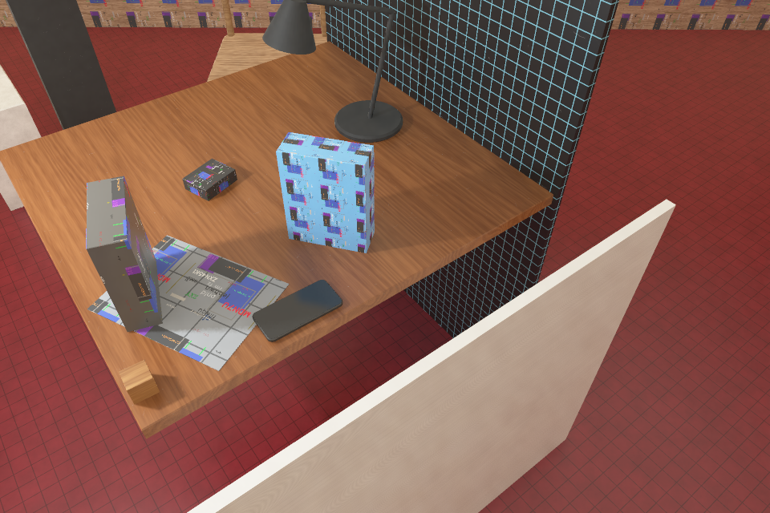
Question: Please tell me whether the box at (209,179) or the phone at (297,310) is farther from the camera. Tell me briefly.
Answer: The box, by depth.

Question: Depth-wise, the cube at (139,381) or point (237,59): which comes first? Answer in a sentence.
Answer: The cube at (139,381) is in front.

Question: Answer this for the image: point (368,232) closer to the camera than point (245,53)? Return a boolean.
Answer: true

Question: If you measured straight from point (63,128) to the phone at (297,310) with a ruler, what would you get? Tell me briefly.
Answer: approx 7ft

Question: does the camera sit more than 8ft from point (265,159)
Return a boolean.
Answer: false

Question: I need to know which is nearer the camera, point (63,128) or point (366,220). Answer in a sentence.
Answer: Point (366,220) is the nearer one.

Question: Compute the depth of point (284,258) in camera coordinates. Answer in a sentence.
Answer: The camera is 4ft from point (284,258).

